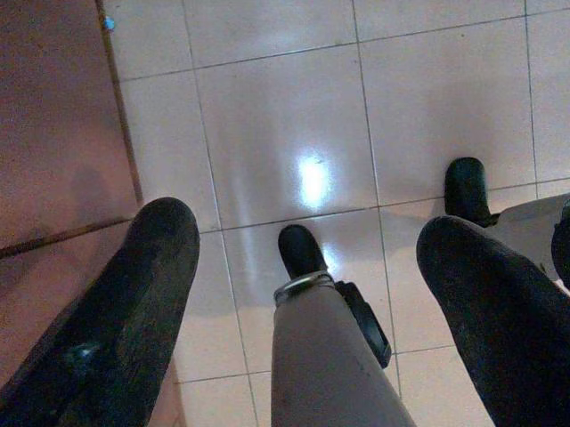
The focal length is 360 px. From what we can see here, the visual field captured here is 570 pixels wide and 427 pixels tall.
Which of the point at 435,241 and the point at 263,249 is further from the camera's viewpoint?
the point at 263,249

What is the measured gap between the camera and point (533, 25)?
61.0 cm

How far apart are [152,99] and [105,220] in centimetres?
24.8

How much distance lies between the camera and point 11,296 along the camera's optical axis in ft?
1.073

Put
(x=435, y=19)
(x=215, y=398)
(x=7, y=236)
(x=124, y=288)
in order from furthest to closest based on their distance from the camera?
1. (x=215, y=398)
2. (x=435, y=19)
3. (x=7, y=236)
4. (x=124, y=288)

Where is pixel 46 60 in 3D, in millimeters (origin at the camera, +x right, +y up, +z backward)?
(-291, 186, -434)

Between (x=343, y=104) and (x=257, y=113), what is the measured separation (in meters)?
0.153

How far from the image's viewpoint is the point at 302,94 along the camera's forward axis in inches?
24.85

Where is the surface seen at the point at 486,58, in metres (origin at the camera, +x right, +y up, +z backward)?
(0.353, 0.271, -0.618)

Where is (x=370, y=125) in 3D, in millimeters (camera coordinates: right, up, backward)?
(152, 155, -634)

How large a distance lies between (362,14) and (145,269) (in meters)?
0.666

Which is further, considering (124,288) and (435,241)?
(435,241)

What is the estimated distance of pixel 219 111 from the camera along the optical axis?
0.638 metres

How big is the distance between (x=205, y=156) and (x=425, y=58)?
1.402ft

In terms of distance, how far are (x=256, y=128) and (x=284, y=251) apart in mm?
231

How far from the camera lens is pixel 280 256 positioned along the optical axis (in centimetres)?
68.5

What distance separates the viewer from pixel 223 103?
63.5 cm

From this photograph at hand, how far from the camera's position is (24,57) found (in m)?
0.393

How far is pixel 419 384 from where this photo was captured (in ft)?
2.309

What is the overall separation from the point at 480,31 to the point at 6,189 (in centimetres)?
72.5

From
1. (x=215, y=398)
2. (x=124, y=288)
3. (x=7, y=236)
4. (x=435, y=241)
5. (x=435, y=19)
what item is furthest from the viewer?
(x=215, y=398)

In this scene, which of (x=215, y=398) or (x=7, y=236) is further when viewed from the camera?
(x=215, y=398)

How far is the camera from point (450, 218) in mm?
99
